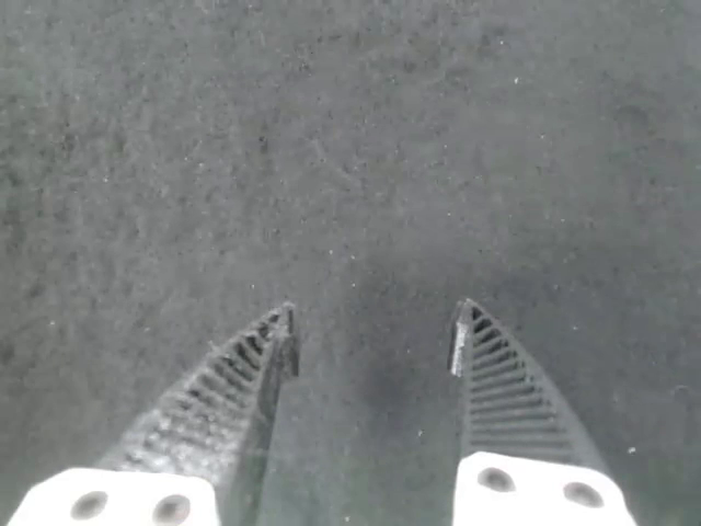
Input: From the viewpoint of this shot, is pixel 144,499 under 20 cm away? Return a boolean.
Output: True
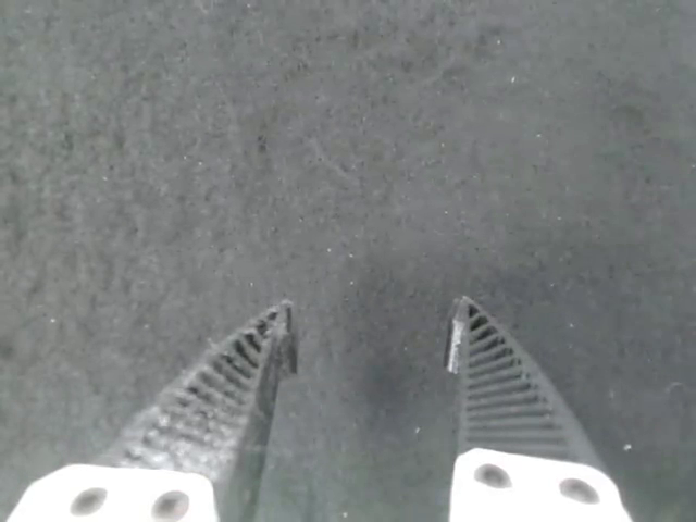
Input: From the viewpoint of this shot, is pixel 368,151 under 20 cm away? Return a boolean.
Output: True
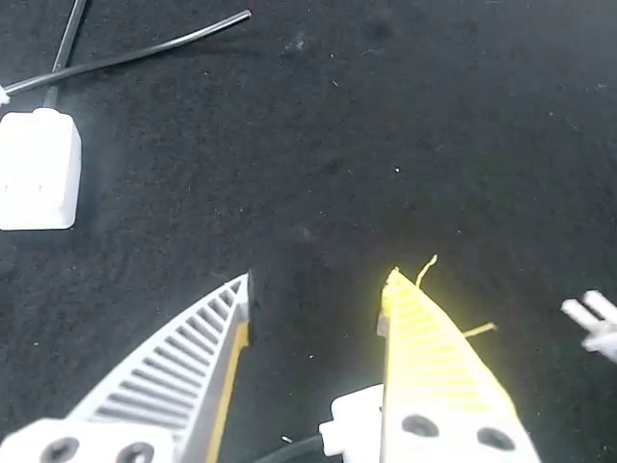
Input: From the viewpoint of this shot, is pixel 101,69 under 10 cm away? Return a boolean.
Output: False
